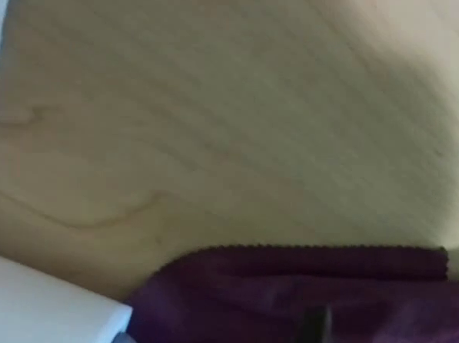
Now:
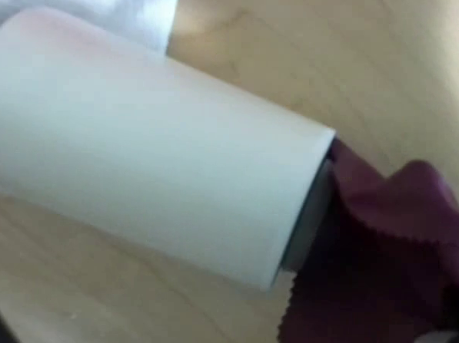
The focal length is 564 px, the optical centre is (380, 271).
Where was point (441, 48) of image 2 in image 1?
[353, 199]
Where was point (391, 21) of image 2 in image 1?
[301, 183]
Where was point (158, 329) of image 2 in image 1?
out of view
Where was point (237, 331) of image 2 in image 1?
out of view
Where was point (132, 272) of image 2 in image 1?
out of view
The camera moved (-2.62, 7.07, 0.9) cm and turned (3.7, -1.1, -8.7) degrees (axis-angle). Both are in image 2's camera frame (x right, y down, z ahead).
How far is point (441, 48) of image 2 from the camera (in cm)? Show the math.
Same point in image 1: (353, 199)
Lens distortion: small
With the camera's turn undone = (353, 199) rotated by (-3.7, 1.1, 8.7) degrees = (372, 233)
Disparity in y = 233 − 48 = 185 px
Pixels from centre = 233 − 271 = -38 px
Depth = (focal length × move down − pixels from centre × move ahead) / disparity = (564 × 7.07 − (-38) × 0.9) / 185 = (3987.48 − (-34.2)) / 185 = 4021.68 / 185 = 21.7 cm
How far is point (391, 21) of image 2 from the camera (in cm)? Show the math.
Same point in image 1: (301, 183)
Lens distortion: small
With the camera's turn undone = (301, 183) rotated by (-3.7, 1.1, 8.7) degrees = (324, 210)
Disparity in y = 210 − 21 = 189 px
Pixels from centre = 210 − 271 = -61 px
Depth = (focal length × move down − pixels from centre × move ahead) / disparity = (564 × 7.07 − (-61) × 0.9) / 189 = (3987.48 − (-54.9)) / 189 = 4042.38 / 189 = 21.4 cm
